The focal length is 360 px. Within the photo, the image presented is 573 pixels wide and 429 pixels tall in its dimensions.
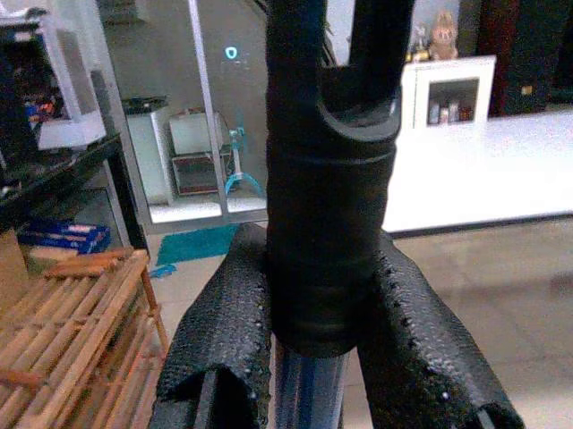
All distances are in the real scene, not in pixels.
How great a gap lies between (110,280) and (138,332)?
0.803 ft

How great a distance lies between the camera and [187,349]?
5.9 centimetres

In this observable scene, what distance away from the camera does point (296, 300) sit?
75 millimetres

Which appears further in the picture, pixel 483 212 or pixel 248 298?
pixel 483 212

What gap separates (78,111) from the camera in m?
1.276

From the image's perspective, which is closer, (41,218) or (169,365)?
(169,365)

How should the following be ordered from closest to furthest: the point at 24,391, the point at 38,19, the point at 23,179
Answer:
1. the point at 24,391
2. the point at 23,179
3. the point at 38,19

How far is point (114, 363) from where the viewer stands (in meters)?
1.001

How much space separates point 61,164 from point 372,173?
1268 mm

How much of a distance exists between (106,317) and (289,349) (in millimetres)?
849

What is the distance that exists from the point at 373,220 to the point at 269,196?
0.020m

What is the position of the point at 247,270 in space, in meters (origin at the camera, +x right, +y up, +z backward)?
(-0.008, -0.012, -0.071)

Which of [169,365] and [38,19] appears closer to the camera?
[169,365]

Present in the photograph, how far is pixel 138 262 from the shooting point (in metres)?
1.000

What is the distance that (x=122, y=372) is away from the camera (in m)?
0.950

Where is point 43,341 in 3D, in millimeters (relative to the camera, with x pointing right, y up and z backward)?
(-497, -274, -737)

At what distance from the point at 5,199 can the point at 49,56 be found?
0.609 m

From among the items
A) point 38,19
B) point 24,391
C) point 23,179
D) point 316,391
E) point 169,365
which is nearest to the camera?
point 169,365

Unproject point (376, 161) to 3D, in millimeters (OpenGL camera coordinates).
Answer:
(15, 8, -61)

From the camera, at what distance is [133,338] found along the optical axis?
1.094m

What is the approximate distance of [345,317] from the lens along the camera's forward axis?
0.250ft

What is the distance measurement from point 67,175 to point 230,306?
127.8 centimetres

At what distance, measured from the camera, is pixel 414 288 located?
0.228 ft
